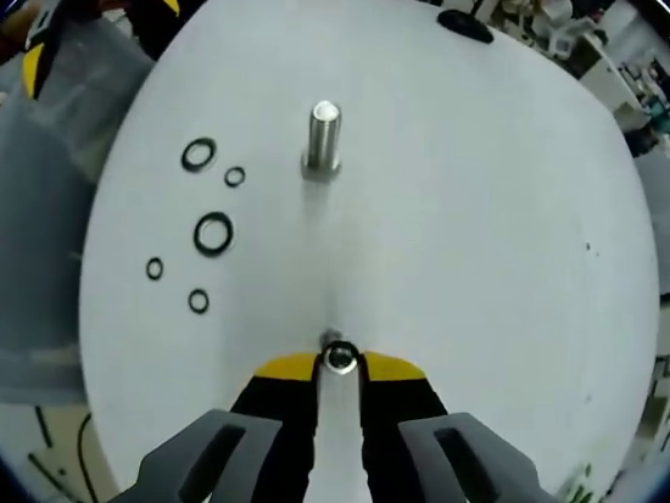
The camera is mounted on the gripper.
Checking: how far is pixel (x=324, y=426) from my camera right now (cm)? The distance between the lens and pixel (x=324, y=426) is 16.0 centimeters.
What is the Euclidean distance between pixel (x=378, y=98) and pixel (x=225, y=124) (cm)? The direct distance between pixel (x=378, y=98) and pixel (x=225, y=124) works out to 14.8 centimeters.
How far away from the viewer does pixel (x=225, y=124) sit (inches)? Pixel (x=225, y=124) is at a depth of 7.8 inches.
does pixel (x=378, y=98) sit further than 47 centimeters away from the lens no
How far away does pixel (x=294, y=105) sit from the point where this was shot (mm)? The range from the camera to pixel (x=294, y=105) is 209 millimeters.
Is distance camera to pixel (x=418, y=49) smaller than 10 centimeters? no
